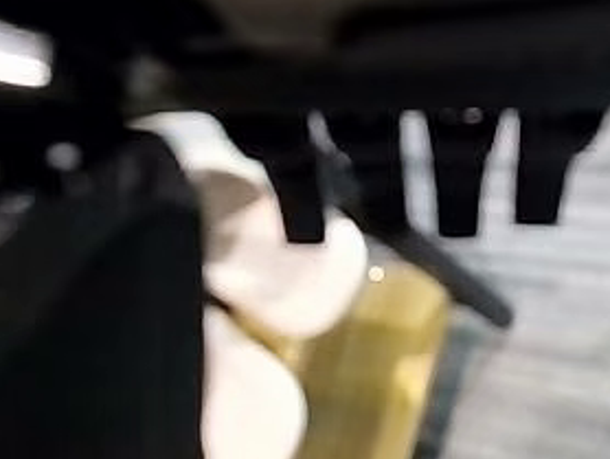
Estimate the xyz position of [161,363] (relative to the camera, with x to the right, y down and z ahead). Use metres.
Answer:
(-0.016, 0.016, 0.083)

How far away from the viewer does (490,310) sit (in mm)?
596

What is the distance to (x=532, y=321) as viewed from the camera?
0.620m

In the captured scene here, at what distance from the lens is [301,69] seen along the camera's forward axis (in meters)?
0.065

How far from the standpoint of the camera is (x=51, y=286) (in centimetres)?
7.1

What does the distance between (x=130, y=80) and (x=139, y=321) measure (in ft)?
0.087

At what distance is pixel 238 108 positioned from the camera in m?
0.074

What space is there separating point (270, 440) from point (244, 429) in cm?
2.1

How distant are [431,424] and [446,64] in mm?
639

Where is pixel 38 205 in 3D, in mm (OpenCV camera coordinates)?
(-24, -2, 69)

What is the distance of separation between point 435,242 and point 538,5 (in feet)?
1.596

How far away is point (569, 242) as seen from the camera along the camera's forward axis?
62.2 cm

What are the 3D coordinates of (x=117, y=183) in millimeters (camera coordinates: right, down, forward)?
(-19, -5, 75)

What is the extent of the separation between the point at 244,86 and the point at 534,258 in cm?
62.2

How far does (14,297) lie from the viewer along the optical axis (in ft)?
0.226

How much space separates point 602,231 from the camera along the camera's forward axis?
1.979 ft

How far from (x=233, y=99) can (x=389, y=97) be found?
1.6 centimetres

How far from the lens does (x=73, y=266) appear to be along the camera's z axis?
72 millimetres
